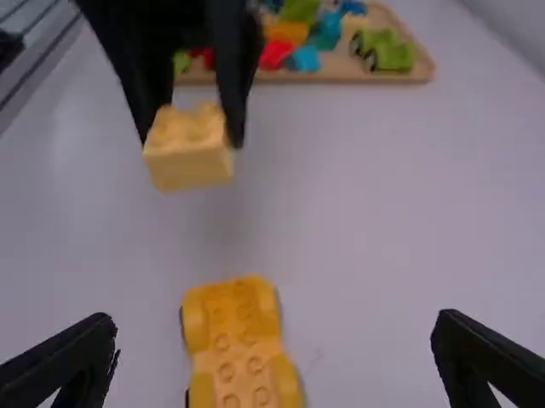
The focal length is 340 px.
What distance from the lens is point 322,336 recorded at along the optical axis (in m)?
0.216

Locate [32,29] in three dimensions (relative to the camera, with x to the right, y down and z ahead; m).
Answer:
(-0.298, -0.222, 0.410)

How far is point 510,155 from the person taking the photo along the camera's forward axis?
0.348 metres

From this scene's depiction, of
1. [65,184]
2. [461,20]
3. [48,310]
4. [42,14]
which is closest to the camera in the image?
[48,310]

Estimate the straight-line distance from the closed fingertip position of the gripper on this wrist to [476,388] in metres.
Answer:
0.052

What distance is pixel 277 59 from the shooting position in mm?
426

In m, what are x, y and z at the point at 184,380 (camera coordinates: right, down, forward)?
(-0.053, 0.102, 0.195)

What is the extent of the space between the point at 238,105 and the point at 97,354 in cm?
10.1

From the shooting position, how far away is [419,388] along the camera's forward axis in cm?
19.8

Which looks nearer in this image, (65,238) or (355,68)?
(65,238)

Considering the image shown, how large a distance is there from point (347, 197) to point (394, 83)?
0.732ft

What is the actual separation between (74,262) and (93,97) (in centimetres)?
22.4

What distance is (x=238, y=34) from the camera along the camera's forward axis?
0.133m

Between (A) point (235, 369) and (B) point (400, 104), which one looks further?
(B) point (400, 104)

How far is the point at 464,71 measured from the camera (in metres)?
0.465

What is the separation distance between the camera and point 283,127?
359mm

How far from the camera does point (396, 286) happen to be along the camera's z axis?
242 mm

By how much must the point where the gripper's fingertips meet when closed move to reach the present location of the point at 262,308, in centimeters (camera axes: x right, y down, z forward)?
(-0.7, 2.5, 10.1)

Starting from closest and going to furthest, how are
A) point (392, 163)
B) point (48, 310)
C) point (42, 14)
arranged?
1. point (48, 310)
2. point (392, 163)
3. point (42, 14)

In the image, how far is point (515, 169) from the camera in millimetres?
334

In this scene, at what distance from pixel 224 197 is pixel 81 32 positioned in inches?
15.60

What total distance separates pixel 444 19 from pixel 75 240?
675 millimetres

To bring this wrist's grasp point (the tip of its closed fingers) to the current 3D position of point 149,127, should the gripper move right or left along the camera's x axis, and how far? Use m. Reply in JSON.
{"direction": "left", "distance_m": 0.053}

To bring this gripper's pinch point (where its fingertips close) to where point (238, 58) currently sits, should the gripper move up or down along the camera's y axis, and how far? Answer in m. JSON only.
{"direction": "up", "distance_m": 0.097}

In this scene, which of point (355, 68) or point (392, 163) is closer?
point (392, 163)

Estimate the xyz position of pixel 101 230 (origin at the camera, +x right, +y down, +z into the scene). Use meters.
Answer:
(-0.135, 0.018, 0.261)

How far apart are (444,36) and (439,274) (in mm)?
467
